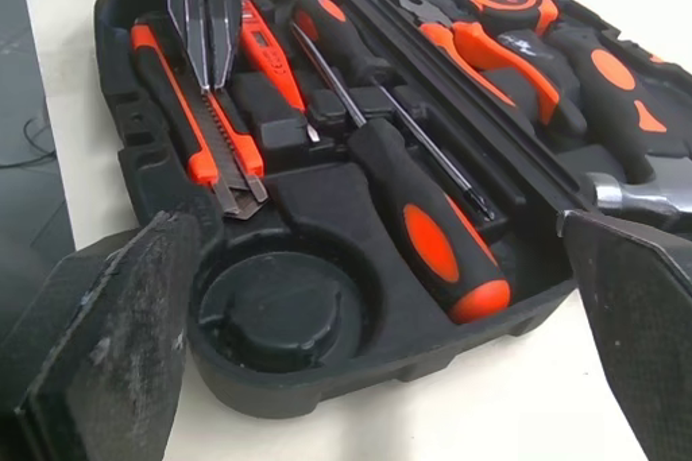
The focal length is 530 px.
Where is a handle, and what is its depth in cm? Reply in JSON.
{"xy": [451, 259], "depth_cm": 17.7}
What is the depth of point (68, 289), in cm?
6.3
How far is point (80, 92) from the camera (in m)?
0.258
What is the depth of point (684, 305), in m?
0.065
